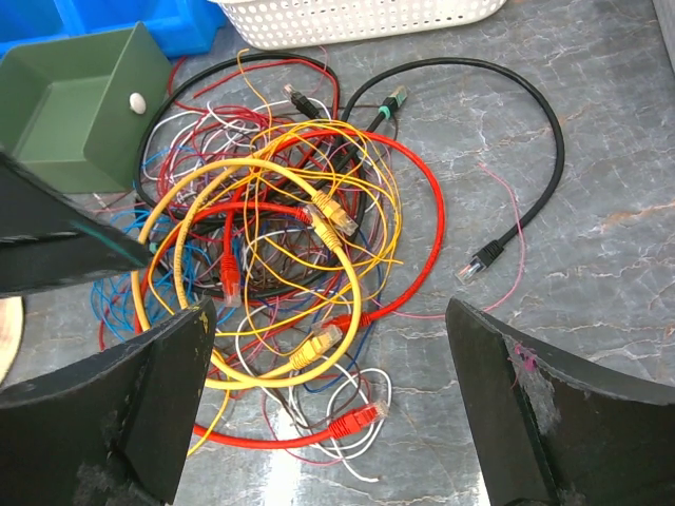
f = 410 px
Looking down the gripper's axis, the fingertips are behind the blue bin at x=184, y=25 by 409mm.
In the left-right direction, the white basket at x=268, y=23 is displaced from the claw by 66mm left.
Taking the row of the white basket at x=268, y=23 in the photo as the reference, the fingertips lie below it.
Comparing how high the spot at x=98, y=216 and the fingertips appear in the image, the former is higher.
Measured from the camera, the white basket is 430mm away.
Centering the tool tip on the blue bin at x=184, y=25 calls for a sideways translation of 164mm left.
